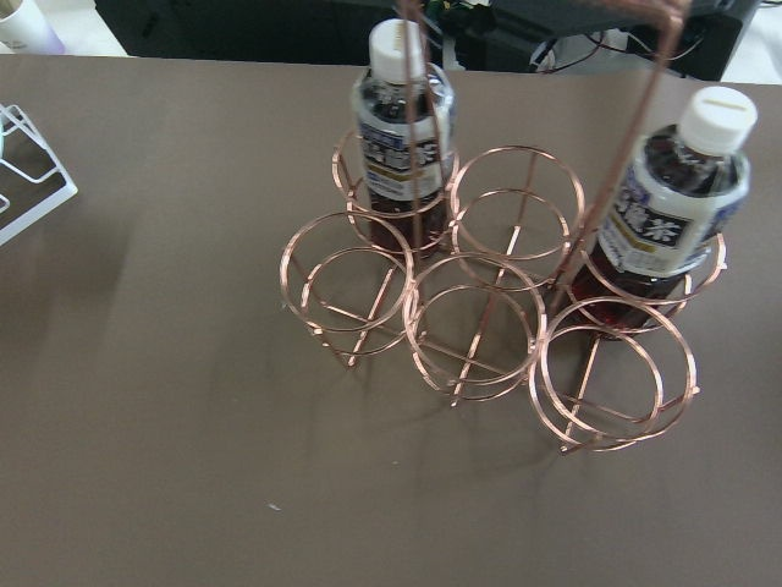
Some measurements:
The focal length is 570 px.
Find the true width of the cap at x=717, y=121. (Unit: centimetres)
3.2 centimetres

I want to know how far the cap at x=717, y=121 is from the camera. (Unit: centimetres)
26.9 centimetres

